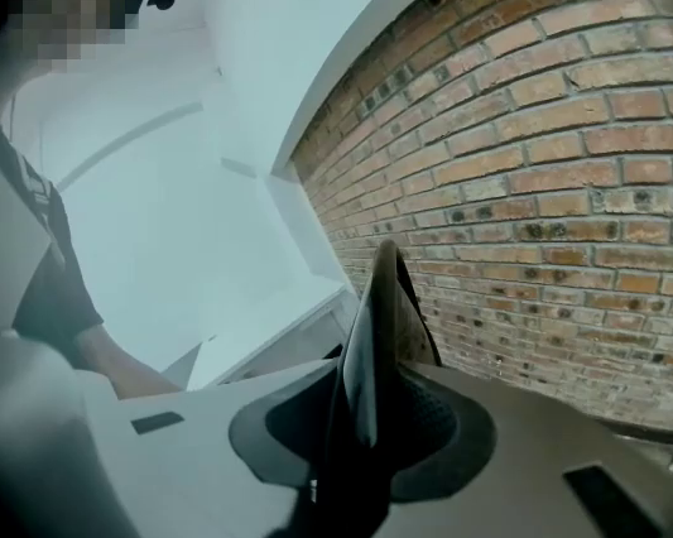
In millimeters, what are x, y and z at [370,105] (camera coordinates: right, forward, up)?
(87, 455, 488)

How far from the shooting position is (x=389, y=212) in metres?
0.644

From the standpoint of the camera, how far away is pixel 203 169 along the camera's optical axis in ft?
3.096

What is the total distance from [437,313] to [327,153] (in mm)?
826

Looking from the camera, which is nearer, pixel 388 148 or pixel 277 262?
pixel 388 148

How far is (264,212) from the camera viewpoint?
1.090 meters

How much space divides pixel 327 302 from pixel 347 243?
38.2 centimetres

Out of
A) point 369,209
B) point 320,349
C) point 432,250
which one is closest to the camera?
point 432,250

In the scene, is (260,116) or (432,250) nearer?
(432,250)

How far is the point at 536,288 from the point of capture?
0.325 meters

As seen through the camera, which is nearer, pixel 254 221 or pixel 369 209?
pixel 369 209

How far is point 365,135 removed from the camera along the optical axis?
0.539 metres

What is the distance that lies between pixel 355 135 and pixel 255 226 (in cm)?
76.7

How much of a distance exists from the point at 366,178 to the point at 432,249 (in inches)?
13.62

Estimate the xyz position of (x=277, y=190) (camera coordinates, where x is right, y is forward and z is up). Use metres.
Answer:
(-0.357, 1.069, 0.461)

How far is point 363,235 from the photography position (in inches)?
33.97

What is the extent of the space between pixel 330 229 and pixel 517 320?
0.975m

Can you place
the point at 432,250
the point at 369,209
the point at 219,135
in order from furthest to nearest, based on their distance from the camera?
the point at 219,135 → the point at 369,209 → the point at 432,250

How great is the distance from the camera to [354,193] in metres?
0.751

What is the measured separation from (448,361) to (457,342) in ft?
0.692

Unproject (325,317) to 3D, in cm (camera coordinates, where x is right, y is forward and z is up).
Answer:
(-8.4, 134.3, -34.7)

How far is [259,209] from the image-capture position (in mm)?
1077

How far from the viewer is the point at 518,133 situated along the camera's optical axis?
0.713 feet
